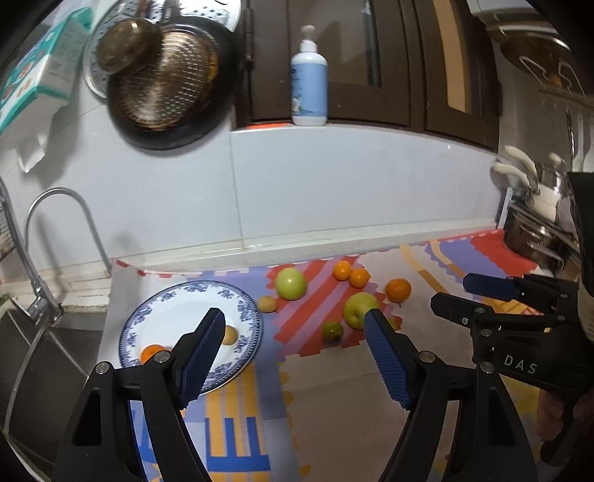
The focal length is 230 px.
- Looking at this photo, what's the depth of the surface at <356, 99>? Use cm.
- 36 centimetres from the camera.
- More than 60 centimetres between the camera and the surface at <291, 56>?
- nope
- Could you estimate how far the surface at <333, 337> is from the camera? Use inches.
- The depth is 10 inches.
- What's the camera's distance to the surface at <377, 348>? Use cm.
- Its depth is about 9 centimetres.
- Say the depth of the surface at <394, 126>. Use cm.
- Close to 39 centimetres.
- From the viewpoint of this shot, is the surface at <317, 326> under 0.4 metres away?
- yep
